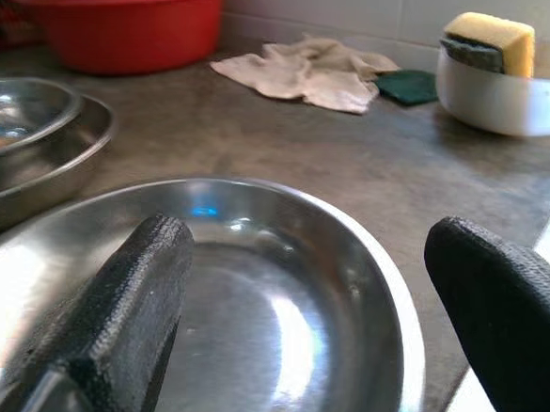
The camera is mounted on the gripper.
Which one's further back, the surface at [529, 162] or the surface at [136, 405]?
=> The surface at [529, 162]
Tell me the distance from the viewpoint to the surface at [3, 347]. Round it.
=> 15 cm
Order the surface at [329, 198] and the surface at [496, 379] by distance to the camera: which is closest?
=> The surface at [496, 379]
Which object has the greater depth, the surface at [398, 182] or the surface at [98, 241]?
=> The surface at [398, 182]
